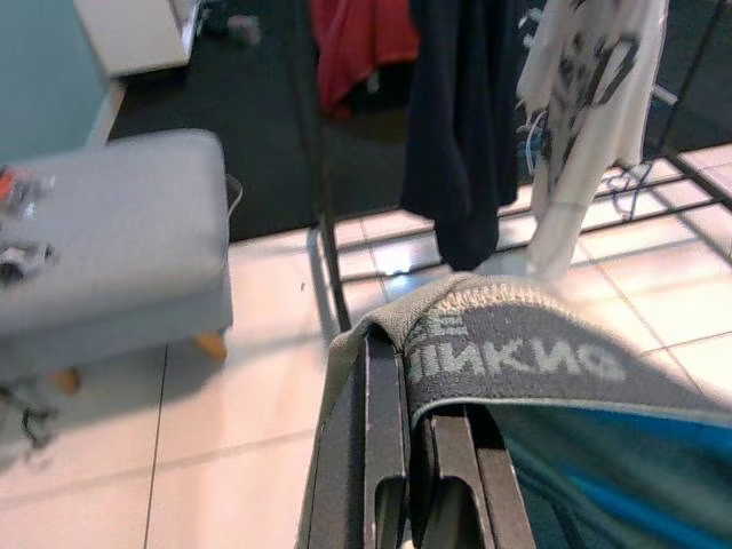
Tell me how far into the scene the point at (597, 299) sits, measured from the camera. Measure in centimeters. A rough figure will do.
around 115 cm

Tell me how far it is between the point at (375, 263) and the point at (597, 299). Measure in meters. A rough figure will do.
around 0.57 m

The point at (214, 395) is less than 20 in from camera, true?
nope

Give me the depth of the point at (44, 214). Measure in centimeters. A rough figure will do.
around 91 cm

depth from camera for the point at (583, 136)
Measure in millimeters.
around 765 mm

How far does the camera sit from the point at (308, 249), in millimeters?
around 1352 mm

